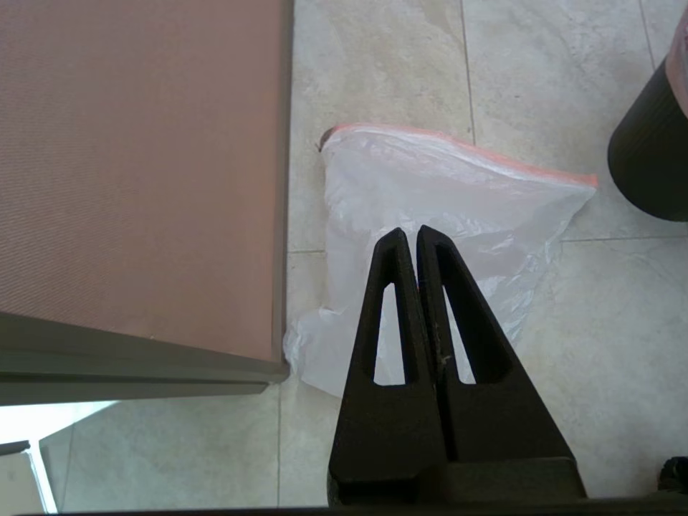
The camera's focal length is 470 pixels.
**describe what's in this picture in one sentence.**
a black two-fingered gripper is over a translucent white plastic bag with an orange-pink edge on a beige tiled floor, with a brownish-pink flat-topped piece of furniture on the left and part of a dark container on the right.

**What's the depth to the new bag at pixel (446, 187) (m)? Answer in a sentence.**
From the viewpoint of this photo, the new bag at pixel (446, 187) is 0.612 meters away.

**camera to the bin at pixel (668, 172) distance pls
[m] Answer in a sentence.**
In camera coordinates, the bin at pixel (668, 172) has a depth of 0.591 meters.

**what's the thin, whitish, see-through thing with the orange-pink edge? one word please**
bag

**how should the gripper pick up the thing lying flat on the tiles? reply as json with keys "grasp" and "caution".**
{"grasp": "pinch a raised fold or the orange-pink edge and lift slowly", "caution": "the plastic is thin, so avoid snagging or tearing it"}

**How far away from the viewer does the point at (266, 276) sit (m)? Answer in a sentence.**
The point at (266, 276) lies at roughly 0.599 meters from the camera.

